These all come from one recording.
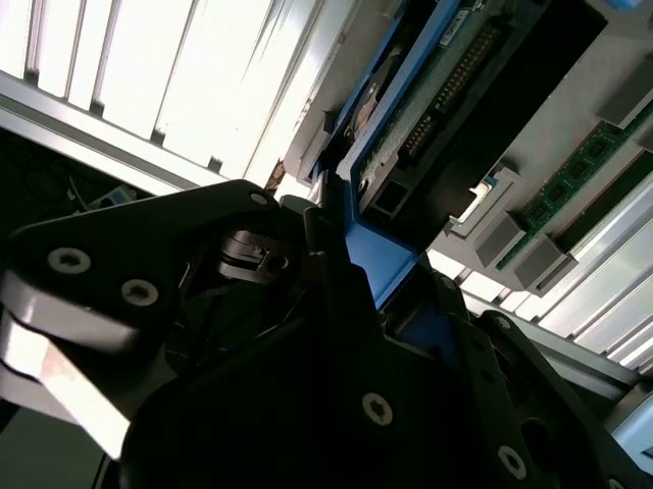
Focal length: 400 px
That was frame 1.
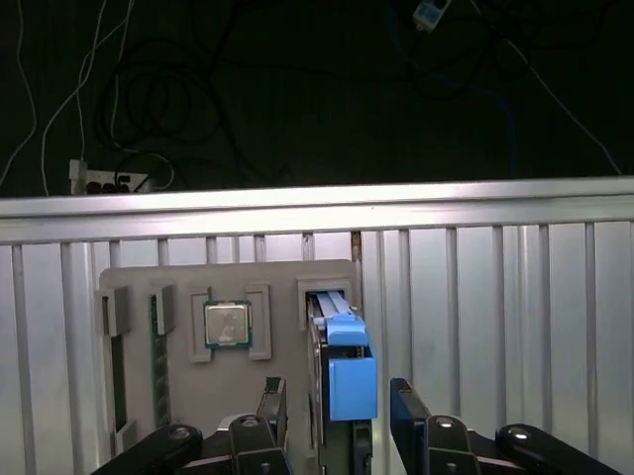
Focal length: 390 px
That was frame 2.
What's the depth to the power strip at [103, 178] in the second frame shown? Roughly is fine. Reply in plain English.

Measured from the camera, the power strip at [103, 178] in the second frame shown is 44 in away.

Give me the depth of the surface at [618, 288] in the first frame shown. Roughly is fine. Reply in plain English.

The range from the camera to the surface at [618, 288] in the first frame shown is 12 in.

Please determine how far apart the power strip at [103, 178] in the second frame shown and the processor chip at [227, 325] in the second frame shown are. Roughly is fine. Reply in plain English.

The segment joining the power strip at [103, 178] in the second frame shown and the processor chip at [227, 325] in the second frame shown has a length of 39 in.

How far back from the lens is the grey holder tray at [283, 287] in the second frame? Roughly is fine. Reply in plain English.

The estimated depth of the grey holder tray at [283, 287] in the second frame from the camera is 12 in.

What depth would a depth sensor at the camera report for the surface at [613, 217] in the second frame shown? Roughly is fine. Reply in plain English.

By my estimate, the surface at [613, 217] in the second frame shown is 13 in from the camera.

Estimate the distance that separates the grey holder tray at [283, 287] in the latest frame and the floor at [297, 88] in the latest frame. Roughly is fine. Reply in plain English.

The segment joining the grey holder tray at [283, 287] in the latest frame and the floor at [297, 88] in the latest frame has a length of 37 in.

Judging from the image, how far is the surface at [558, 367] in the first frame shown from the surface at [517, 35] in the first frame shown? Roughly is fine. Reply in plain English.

Going straight from the surface at [558, 367] in the first frame shown to the surface at [517, 35] in the first frame shown covers 14 in.

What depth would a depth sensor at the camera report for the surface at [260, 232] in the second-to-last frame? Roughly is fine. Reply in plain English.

The camera depth at the surface at [260, 232] in the second-to-last frame is 4 in.

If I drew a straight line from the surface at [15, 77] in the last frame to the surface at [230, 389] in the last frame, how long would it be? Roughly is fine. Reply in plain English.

As the crow flies, the surface at [15, 77] in the last frame to the surface at [230, 389] in the last frame is 51 in.

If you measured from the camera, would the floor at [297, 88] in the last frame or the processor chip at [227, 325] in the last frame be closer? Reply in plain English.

The nearer to the camera, of the floor at [297, 88] in the last frame and the processor chip at [227, 325] in the last frame, is the processor chip.

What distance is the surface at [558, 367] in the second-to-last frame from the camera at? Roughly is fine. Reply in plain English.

Along the camera's viewing axis, the surface at [558, 367] in the second-to-last frame is 14 in out.

